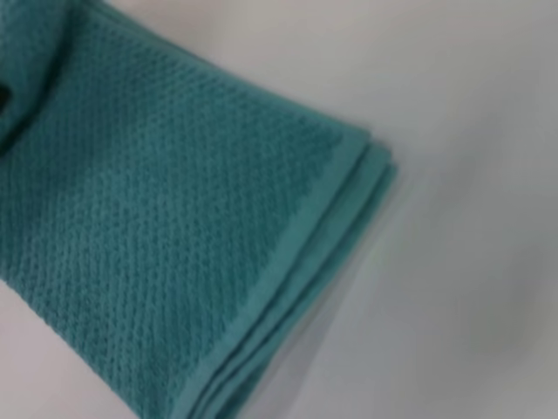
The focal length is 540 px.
Less than 10 centimetres between the lens and point (442, 184)?
A: Yes
B: No
B
At what distance from the camera does point (539, 164) appear?
A: 25.9 centimetres
B: 17.4 centimetres
A
From this vantage point, how far off is point (557, 210)?
A: 12.5 centimetres
B: 25.6 centimetres
C: 52.7 centimetres
B
